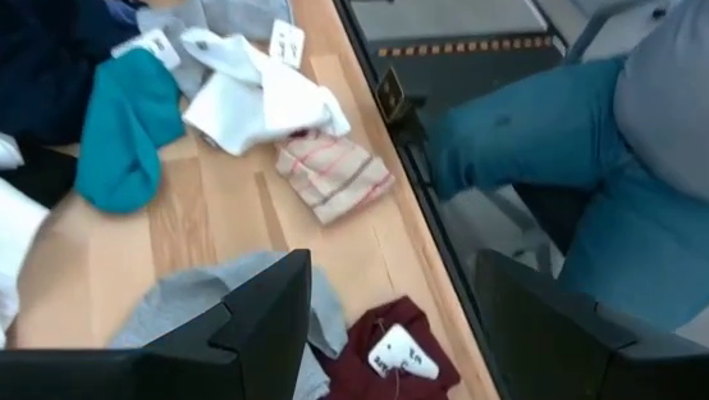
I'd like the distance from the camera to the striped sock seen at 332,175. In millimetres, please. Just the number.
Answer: 360
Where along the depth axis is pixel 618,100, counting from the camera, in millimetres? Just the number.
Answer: 746
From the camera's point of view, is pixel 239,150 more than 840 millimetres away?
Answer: no
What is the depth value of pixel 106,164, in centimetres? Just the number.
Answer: 32.4
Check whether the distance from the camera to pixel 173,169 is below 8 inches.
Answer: no
